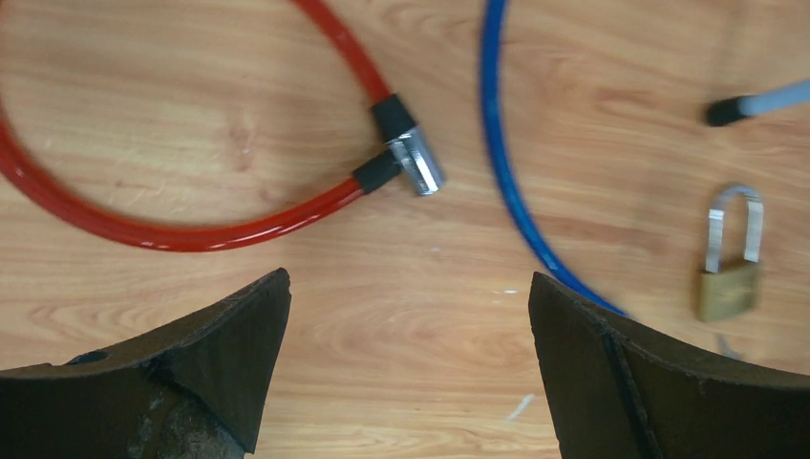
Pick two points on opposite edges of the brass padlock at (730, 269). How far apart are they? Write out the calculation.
Real size ≈ 11.6 cm
Edges: (726, 318), (738, 184)
Size in the image = sqrt((738 - 726)^2 + (318 - 184)^2) = 135 px
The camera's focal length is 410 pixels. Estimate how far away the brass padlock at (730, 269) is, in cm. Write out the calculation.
Depth = focal length * real size / size in the image = 410 * 11.6 / 135 = 35.2 cm
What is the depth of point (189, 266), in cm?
24.9
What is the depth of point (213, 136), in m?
0.23
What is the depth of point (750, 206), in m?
0.35
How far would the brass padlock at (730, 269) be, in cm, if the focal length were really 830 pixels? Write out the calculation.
Depth = focal length * real size / size in the image = 830 * 11.6 / 135 = 71.3 cm
